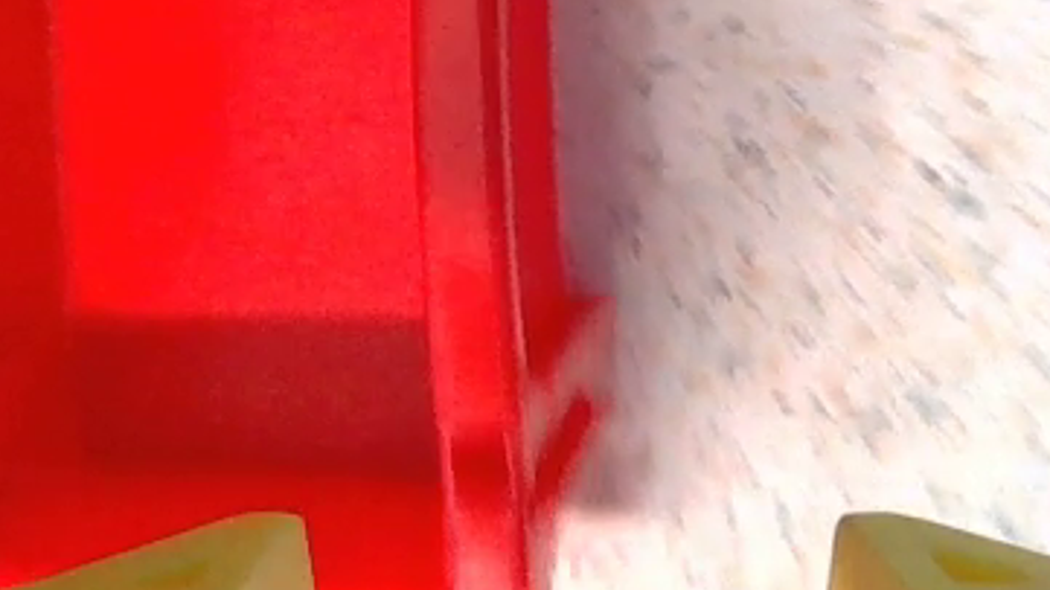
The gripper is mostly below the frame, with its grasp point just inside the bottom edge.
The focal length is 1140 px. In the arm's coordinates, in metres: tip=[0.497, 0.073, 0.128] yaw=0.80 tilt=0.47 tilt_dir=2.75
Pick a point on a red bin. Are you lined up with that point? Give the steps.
Red bin: at (461, 18)
Where the gripper would land: (680, 326)
Gap right in the image: about -0.017 m
Gap up in the image: about 0.048 m
Image right, in the arm's axes = (cos(yaw), sin(yaw)) = (cos(0.80), sin(0.80)) = (0.697, 0.717)
Image up, in the arm's axes = (-sin(yaw), cos(yaw)) = (-0.717, 0.697)
Move = gap right * image right + gap up * image up = -0.017 * (0.697, 0.717) + 0.048 * (-0.717, 0.697) = (-0.046, 0.021) m
Goal = tip + move = (0.497, 0.073) + (-0.046, 0.021) = (0.451, 0.094) m
Distance to move = sqrt((-0.046)^2 + 0.021^2) = 0.051 m
Lined up (within 0.02 m)? 0.051 >= 0.02, so no
